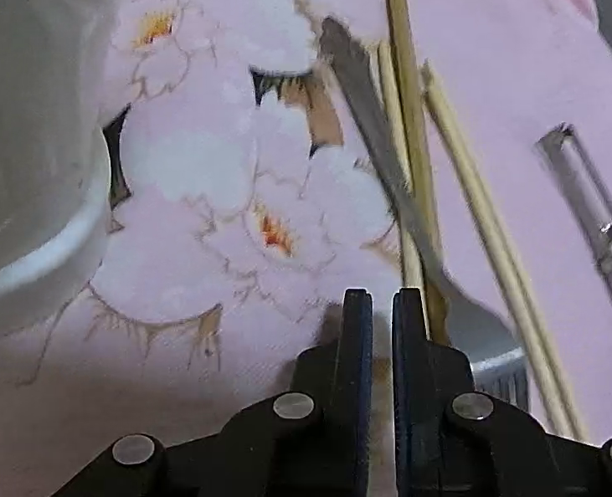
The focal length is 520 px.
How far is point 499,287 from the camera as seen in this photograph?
162mm

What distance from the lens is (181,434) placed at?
4.21 inches

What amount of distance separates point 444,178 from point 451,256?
0.03m

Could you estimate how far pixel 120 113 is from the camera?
13.2cm

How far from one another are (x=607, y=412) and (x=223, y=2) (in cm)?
20.0

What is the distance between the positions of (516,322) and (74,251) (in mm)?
134

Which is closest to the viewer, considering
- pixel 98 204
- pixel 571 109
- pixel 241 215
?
pixel 98 204

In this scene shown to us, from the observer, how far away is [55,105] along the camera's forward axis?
62mm

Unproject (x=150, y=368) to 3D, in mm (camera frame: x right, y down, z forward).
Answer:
(-35, 27, 110)

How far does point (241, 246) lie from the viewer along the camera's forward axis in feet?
0.42

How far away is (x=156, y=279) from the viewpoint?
11.9 centimetres

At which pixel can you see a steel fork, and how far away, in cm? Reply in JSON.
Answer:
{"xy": [372, 127], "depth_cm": 16.9}

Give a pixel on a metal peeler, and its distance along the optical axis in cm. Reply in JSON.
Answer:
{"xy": [590, 185], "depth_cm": 20.5}

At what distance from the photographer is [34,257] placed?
89 millimetres

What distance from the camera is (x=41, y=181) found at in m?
0.07

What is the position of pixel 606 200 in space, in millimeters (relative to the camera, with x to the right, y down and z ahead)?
(136, -19, 205)

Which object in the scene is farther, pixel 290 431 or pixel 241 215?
pixel 241 215

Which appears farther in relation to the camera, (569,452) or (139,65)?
(139,65)

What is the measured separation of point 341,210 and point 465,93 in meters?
0.09
